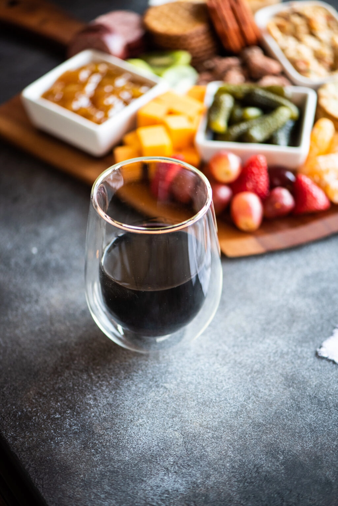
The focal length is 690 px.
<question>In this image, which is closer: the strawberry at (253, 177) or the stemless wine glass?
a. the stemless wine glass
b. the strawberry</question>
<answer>a</answer>
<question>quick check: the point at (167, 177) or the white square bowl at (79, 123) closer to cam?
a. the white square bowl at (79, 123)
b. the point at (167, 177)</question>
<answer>b</answer>
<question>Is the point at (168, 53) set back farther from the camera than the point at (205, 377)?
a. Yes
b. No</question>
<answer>a</answer>
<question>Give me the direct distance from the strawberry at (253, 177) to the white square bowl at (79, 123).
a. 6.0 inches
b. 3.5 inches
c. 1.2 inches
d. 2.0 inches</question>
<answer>a</answer>
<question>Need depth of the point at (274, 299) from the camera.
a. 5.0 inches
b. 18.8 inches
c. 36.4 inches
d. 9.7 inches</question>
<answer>b</answer>
